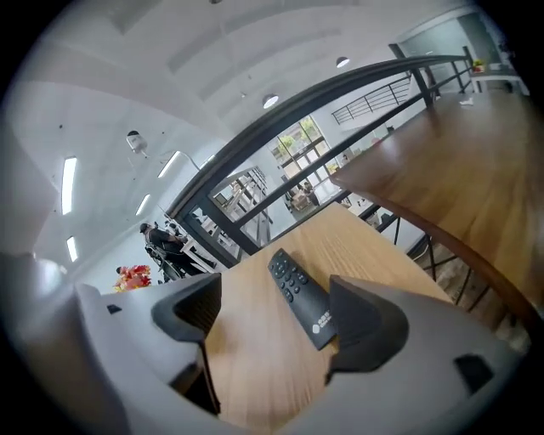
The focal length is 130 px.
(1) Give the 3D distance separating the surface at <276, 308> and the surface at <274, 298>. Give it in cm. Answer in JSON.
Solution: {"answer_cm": 2}
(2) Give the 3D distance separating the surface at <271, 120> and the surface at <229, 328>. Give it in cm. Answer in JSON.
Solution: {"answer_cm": 53}
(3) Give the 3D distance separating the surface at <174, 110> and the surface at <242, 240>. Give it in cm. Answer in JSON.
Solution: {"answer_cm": 182}
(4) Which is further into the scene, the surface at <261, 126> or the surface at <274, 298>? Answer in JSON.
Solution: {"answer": "surface at <261, 126>"}
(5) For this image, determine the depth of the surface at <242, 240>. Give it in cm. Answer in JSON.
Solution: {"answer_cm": 55}
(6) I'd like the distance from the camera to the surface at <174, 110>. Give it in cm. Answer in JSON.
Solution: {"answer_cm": 107}
